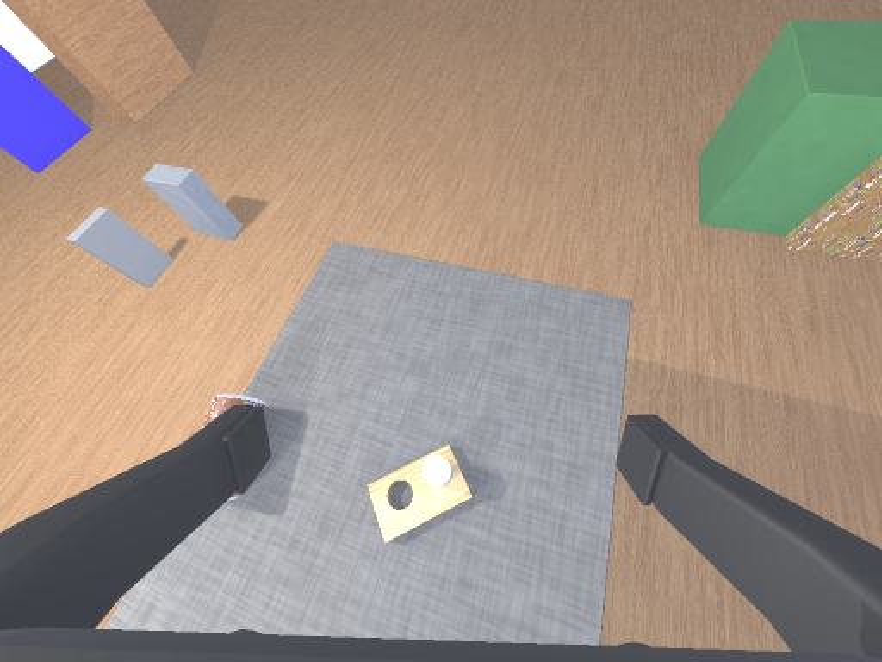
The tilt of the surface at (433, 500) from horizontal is 0°.
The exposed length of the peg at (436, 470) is 3.7 cm.
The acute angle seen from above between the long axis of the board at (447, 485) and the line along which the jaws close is 26°.
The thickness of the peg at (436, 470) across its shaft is 3.3 cm.
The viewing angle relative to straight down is 27°.
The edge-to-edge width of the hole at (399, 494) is 3.3 cm.
